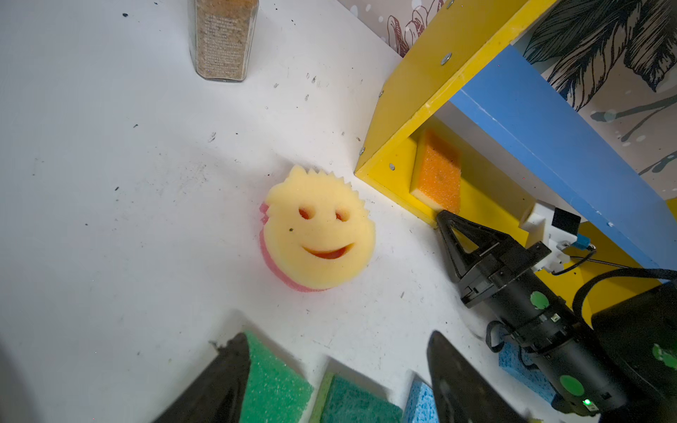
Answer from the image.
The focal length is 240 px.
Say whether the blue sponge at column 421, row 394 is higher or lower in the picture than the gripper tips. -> lower
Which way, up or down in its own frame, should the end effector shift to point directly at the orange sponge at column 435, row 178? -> down
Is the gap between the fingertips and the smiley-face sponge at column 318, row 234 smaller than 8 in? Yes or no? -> yes
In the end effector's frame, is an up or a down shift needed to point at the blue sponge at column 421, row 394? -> down
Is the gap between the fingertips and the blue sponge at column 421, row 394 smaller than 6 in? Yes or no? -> no
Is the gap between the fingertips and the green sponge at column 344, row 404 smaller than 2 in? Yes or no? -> no
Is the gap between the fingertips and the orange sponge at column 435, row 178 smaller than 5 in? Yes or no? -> no
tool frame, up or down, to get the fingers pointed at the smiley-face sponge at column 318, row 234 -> down
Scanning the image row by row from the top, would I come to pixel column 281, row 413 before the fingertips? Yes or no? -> no
